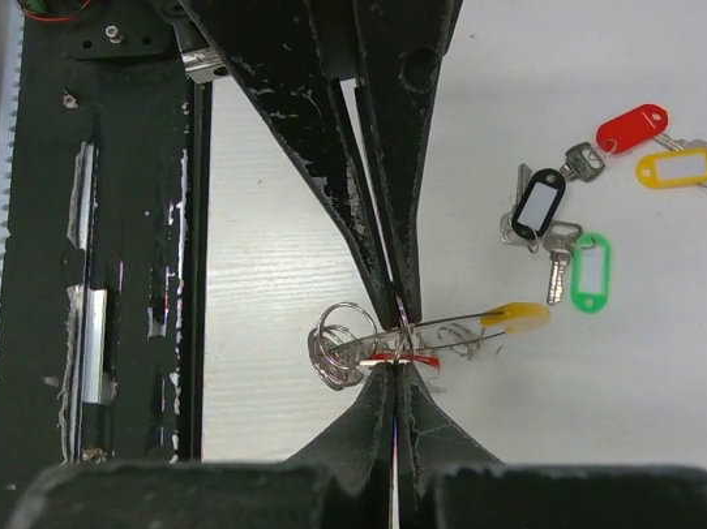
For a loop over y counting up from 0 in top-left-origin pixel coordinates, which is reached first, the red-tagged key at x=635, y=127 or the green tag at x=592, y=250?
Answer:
The red-tagged key.
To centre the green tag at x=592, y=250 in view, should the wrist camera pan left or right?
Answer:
Right.
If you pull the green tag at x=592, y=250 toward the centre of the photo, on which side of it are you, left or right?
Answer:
Left.
